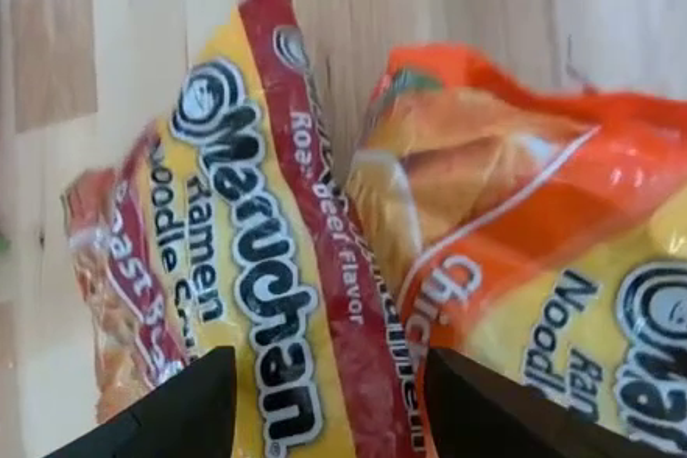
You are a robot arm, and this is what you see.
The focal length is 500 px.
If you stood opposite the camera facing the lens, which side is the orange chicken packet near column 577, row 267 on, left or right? Left
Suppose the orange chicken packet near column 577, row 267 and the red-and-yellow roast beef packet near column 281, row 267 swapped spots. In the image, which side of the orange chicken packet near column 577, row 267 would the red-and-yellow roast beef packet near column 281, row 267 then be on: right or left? Right
